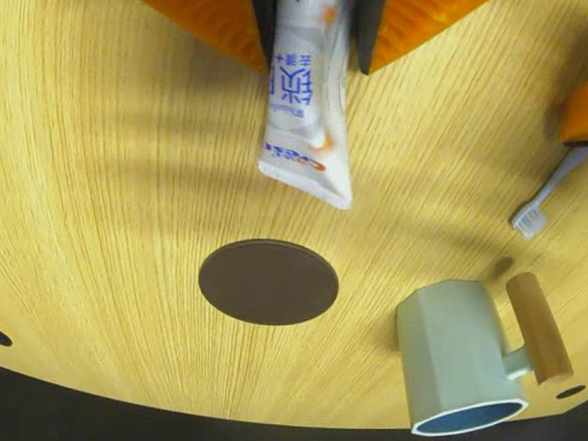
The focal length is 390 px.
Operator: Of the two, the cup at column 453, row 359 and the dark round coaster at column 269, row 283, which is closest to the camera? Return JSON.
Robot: {"answer": "cup"}
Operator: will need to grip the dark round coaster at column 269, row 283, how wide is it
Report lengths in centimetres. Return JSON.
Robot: {"answer_cm": 8.9}
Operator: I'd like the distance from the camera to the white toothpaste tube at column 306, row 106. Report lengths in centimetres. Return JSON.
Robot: {"answer_cm": 12.6}
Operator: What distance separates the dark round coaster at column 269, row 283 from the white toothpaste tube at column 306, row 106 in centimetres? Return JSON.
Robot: {"answer_cm": 14.3}
